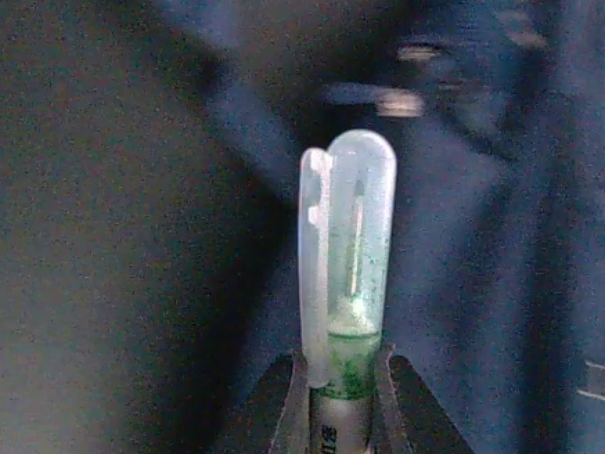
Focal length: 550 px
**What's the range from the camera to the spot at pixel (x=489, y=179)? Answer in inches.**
About 8.7 in.

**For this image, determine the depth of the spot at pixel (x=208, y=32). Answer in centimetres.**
22.1 cm, roughly.

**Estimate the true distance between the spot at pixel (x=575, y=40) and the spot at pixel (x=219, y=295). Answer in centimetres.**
They're about 22.9 cm apart.

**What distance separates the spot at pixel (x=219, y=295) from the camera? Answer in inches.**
Approximately 9.6 in.

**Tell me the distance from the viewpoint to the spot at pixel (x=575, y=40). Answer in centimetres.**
It's about 28.0 cm away.

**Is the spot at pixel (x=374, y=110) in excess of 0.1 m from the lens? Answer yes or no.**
Yes

